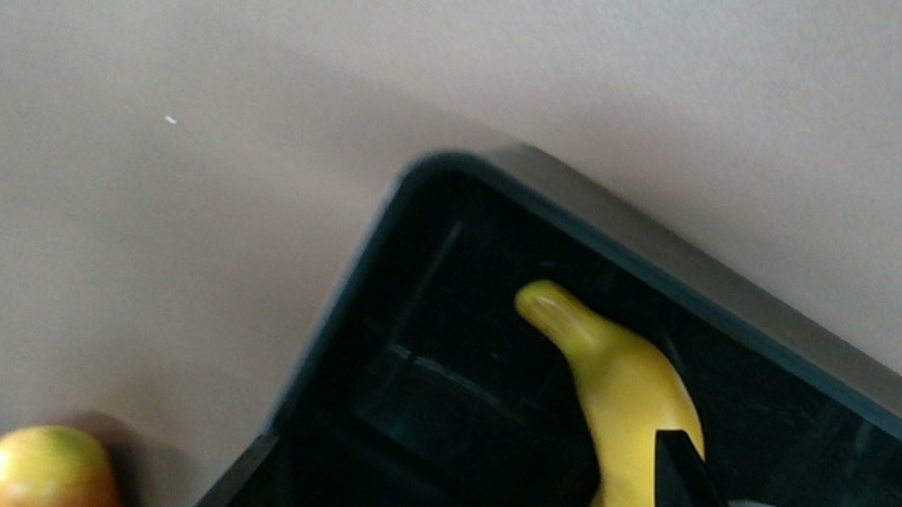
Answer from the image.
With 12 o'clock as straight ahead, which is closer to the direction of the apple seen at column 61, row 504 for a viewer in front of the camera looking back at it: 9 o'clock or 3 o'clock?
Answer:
3 o'clock
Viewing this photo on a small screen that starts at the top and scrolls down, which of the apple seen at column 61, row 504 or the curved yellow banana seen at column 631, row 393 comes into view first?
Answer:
the curved yellow banana
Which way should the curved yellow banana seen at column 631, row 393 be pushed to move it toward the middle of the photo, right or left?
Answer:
left
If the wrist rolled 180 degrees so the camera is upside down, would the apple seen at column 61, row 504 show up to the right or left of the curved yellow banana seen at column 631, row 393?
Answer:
right
